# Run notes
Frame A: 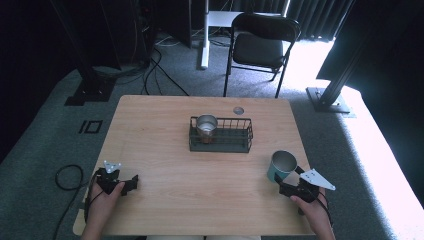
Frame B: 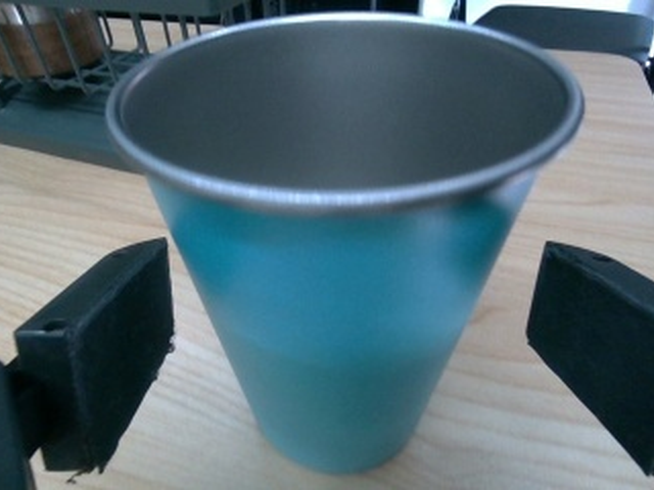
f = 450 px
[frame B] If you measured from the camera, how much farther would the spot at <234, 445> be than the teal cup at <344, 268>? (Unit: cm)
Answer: 7.7 centimetres
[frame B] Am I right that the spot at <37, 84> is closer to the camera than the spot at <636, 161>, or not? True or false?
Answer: false
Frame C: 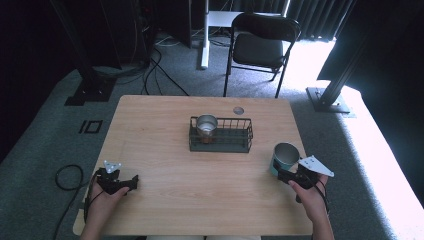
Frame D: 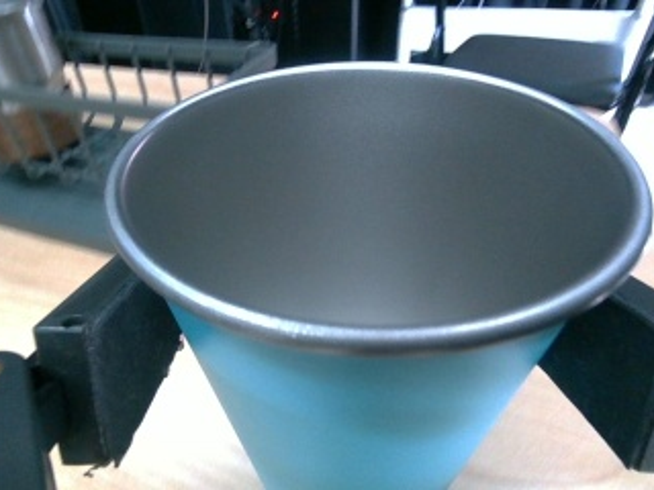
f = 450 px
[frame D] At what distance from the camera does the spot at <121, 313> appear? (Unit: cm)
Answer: 7.0 centimetres
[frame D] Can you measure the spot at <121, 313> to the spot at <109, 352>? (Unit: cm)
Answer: 0.6 centimetres
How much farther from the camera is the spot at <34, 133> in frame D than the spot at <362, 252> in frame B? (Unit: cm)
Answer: 19.5 centimetres
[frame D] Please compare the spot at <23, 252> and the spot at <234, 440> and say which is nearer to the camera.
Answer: the spot at <234, 440>
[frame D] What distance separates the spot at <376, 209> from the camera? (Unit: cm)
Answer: 11.0 centimetres
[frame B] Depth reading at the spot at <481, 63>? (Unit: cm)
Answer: 10.4 centimetres
